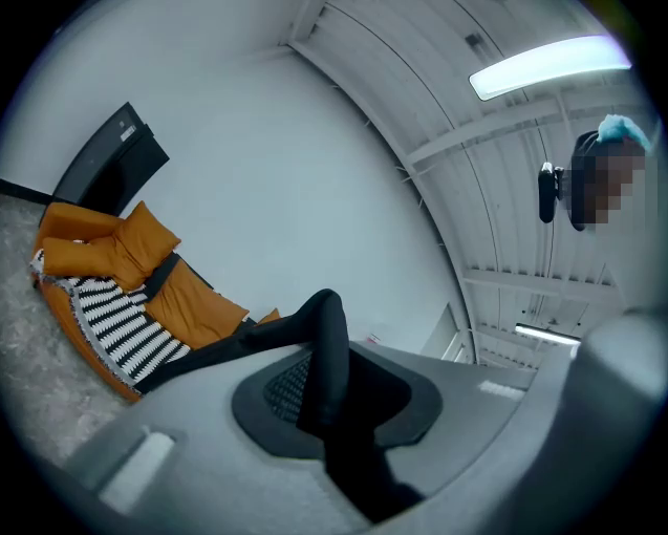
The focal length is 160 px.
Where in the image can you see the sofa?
(78, 221)

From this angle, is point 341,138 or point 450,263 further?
point 450,263

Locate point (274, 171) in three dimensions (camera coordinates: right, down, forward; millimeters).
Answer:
(-483, -780, 1127)

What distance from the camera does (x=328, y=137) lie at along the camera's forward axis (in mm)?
1314

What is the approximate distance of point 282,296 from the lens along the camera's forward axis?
1.229m

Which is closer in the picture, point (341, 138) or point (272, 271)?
point (272, 271)

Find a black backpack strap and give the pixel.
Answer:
[324, 344]

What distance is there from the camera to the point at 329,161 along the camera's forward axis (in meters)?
1.337

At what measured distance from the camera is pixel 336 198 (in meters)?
1.391

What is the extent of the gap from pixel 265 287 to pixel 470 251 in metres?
2.869

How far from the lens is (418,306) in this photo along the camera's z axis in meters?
2.074

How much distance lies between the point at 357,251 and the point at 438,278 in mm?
1671

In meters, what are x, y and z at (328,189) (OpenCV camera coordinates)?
(-0.047, -0.710, 1.353)

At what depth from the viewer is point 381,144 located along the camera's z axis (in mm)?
1615

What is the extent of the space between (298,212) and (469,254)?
264.0cm

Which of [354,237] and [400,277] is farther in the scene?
[400,277]

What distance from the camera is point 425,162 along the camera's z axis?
1.539 m

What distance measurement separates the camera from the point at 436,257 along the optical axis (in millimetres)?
2208

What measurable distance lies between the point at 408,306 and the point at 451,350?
2.761m
